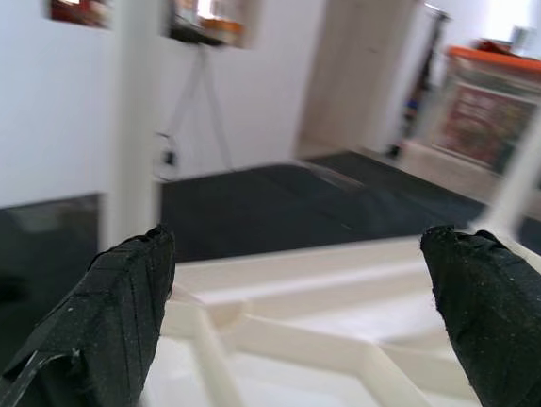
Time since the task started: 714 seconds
Straight-line distance, the spot at column 448, row 295 to the underside ribs @ column 275, row 336? Answer: 17.5 cm.
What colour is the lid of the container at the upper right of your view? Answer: Orange
How far away does the spot at column 499, row 147 sit from the point where this was shot? Answer: 91.1 cm.
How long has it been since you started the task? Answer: It has been 714 seconds since I started the task.
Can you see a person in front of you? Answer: No, there is no person in view.
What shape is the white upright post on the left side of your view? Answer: Long and straight, like a pole
